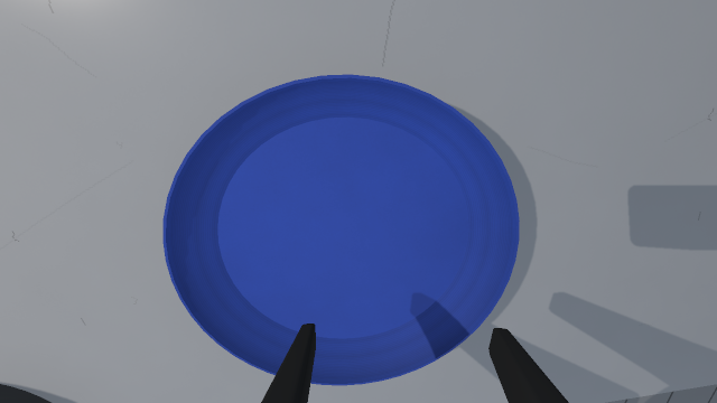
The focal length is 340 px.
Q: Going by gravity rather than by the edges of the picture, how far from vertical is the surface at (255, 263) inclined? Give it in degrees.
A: 90
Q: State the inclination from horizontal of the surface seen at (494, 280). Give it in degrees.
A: 49
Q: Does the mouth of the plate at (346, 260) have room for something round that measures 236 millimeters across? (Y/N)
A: N
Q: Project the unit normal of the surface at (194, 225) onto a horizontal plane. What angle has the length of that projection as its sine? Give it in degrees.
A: 41
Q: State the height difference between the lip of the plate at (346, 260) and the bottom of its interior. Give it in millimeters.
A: 15
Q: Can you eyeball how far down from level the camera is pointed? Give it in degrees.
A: 67
